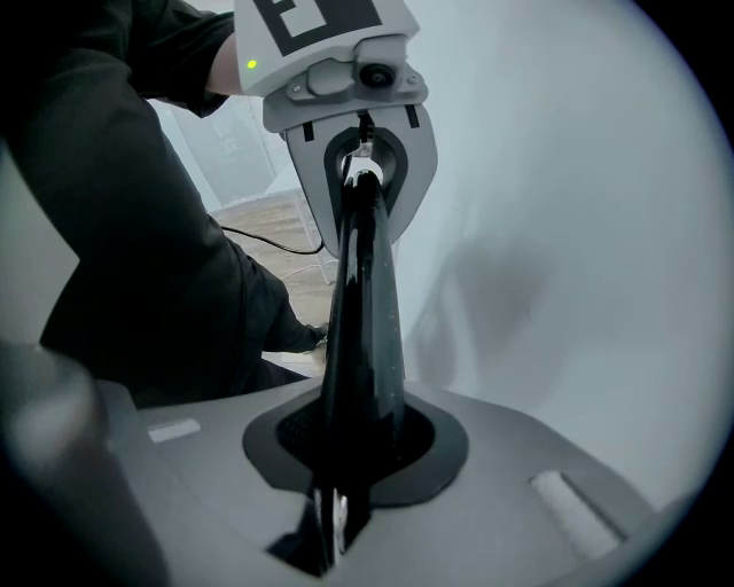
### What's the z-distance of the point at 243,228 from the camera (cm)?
Approx. 191.0 centimetres.

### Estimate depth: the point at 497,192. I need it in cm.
Approx. 18.3 centimetres.

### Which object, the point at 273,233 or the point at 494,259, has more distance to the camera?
The point at 273,233.

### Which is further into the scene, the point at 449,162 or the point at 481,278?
The point at 449,162.

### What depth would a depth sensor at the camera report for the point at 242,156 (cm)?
Approx. 172.7 centimetres.

